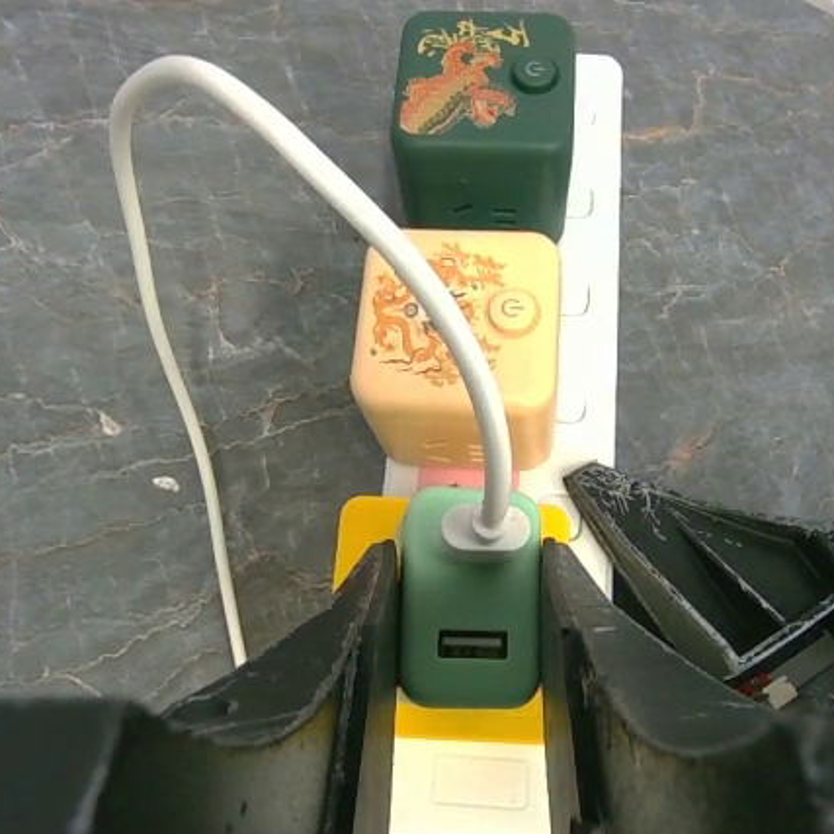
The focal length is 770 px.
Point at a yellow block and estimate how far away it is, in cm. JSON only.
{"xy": [370, 518], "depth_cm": 20.2}
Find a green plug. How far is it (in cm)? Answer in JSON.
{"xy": [469, 614], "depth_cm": 13.6}
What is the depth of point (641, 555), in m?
0.238
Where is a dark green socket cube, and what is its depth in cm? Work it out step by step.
Pixel: (483, 86)
Edge pixels: (394, 117), (573, 128)
Apparent size = √((573 - 394)² + (128 - 117)²) = 179 px
Actual size ≈ 5.5 cm
Depth = focal length × actual size / apparent size = 770 × 5.5 / 179 = 23.7 cm
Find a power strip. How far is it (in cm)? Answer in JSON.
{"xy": [475, 795], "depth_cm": 22.9}
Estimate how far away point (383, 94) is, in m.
0.328
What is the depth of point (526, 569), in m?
0.137
